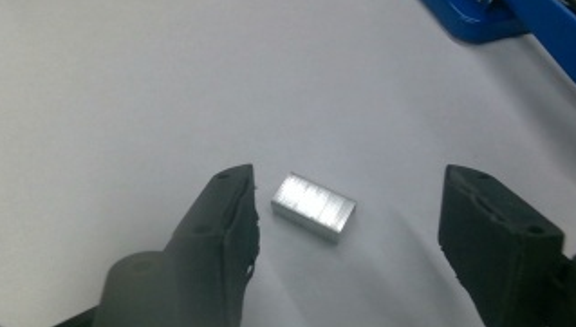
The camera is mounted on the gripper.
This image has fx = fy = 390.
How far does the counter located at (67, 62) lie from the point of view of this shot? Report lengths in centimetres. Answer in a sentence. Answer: The counter located at (67, 62) is at a depth of 17.9 centimetres.
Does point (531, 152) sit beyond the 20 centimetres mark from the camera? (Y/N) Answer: N
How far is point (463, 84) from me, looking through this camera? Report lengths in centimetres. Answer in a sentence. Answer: The camera is separated from point (463, 84) by 15.3 centimetres.
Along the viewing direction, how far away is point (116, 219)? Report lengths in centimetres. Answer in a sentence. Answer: Point (116, 219) sits 13.3 centimetres from the camera.
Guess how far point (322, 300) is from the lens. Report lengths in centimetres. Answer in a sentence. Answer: In camera coordinates, point (322, 300) has a depth of 11.2 centimetres.
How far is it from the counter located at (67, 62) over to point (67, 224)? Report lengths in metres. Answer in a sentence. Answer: A straight line from the counter located at (67, 62) to point (67, 224) would be 0.083 metres long.
